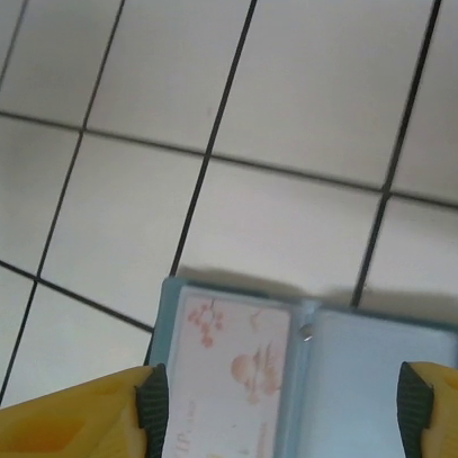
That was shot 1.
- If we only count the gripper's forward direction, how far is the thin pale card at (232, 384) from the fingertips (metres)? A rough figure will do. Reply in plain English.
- Roughly 0.08 m ahead of the tips.
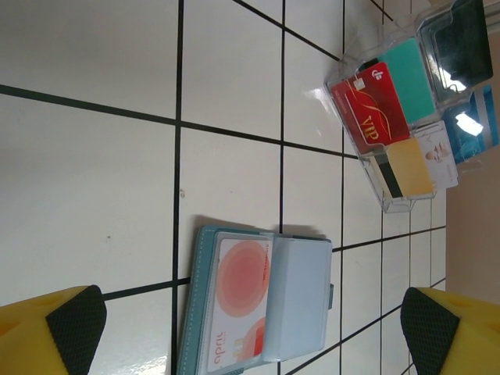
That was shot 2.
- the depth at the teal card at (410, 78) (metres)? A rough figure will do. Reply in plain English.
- Estimated at 0.30 m.
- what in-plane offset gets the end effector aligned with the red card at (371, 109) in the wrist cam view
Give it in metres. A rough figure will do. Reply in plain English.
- Adjust 0.12 m right and 0.01 m up.
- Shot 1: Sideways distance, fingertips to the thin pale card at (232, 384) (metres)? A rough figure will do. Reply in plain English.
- About 0.02 m left.
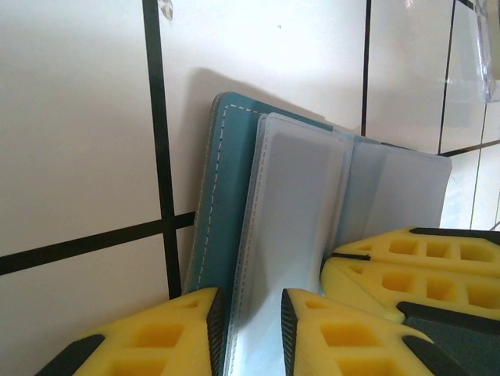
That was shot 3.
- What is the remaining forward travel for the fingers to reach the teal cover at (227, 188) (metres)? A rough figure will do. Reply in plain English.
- Around 0.01 m to go.
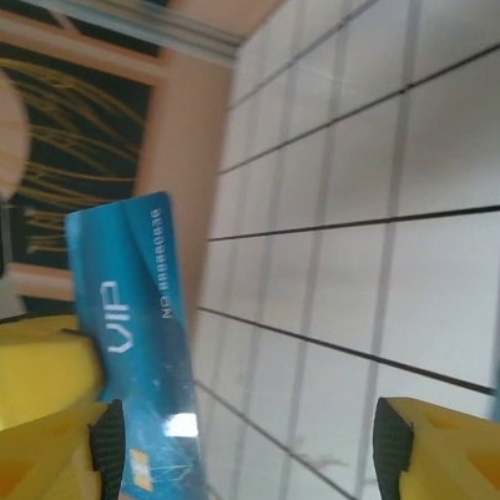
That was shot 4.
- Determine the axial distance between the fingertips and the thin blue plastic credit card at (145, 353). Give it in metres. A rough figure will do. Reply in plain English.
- 0.04 m.
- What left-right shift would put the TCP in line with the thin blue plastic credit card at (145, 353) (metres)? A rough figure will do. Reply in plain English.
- About 0.03 m left, I think.
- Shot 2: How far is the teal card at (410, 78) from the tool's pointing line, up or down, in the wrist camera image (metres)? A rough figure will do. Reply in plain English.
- You need 0.04 m up.
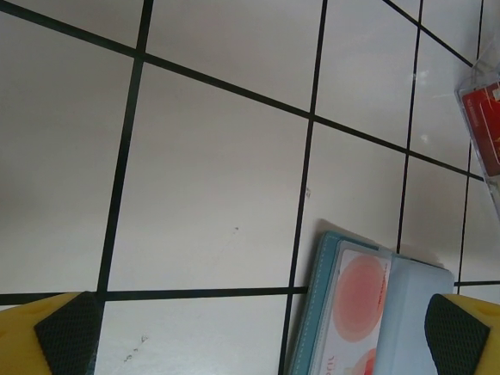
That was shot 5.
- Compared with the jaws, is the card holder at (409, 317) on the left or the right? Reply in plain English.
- Right, judging by the image.
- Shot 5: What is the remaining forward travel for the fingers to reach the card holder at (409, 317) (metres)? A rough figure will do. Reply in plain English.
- 0.10 m more.
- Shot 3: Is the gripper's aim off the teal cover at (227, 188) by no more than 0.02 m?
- No
